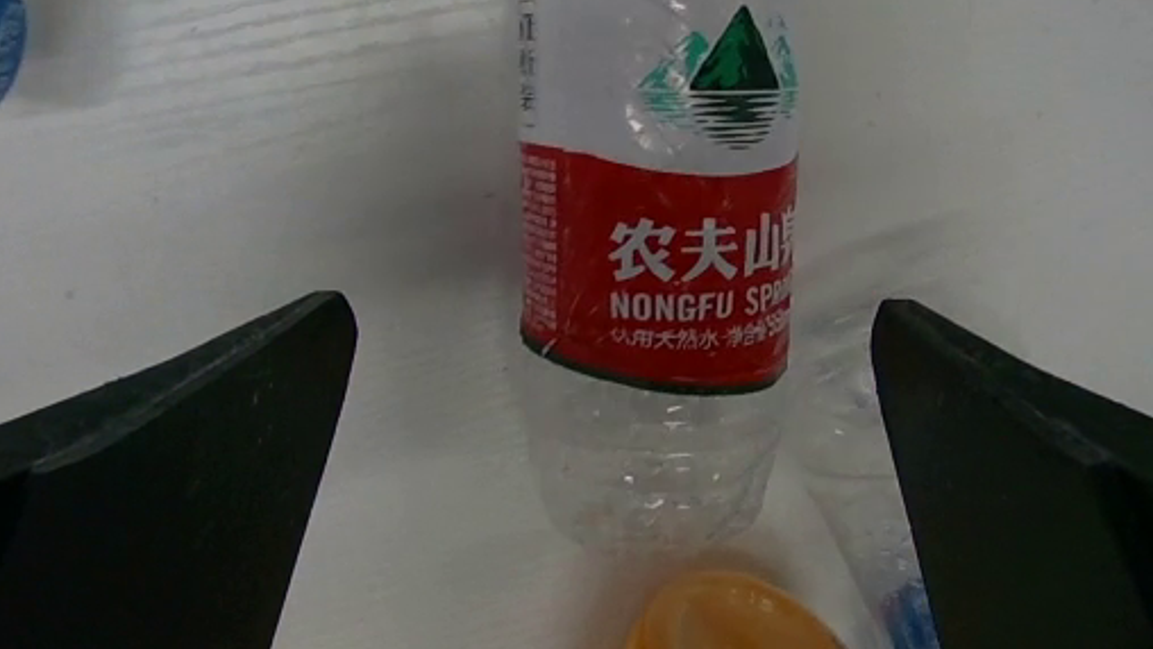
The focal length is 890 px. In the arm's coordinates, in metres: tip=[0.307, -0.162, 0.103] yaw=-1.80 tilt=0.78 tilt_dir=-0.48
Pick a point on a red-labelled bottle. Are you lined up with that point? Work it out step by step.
Red-labelled bottle: pixel (659, 223)
Going straight down, the gripper lands at: (582, 280)
Offset right in the image ≈ 0.015 m
Offset up in the image ≈ 0.013 m
Image right, in the arm's axes = (cos(yaw), sin(yaw)) = (cos(-1.80), sin(-1.80)) = (-0.227, -0.974)
Image up, in the arm's axes = (-sin(yaw), cos(yaw)) = (0.974, -0.227)
Move = offset right × image right + offset up × image up = 0.015 × (-0.227, -0.974) + 0.013 × (0.974, -0.227) = (0.009, -0.018) m
Target = tip + move = (0.307, -0.162) + (0.009, -0.018) = (0.316, -0.180) m
Length of the move = √(0.009² + (-0.018)²) = 0.02012 m
Lined up (within 0.02 m)? 0.02012 ≥ 0.02, so no
